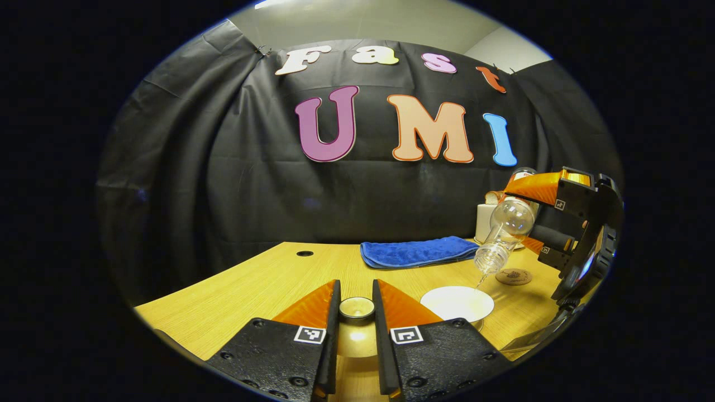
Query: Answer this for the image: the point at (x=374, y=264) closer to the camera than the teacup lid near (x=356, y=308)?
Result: No
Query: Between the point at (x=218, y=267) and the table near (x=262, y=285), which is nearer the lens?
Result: The table near (x=262, y=285)
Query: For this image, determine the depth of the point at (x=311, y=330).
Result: ~64 mm
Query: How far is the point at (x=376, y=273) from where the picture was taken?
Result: ~365 mm
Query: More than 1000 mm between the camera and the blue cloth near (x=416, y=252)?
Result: No
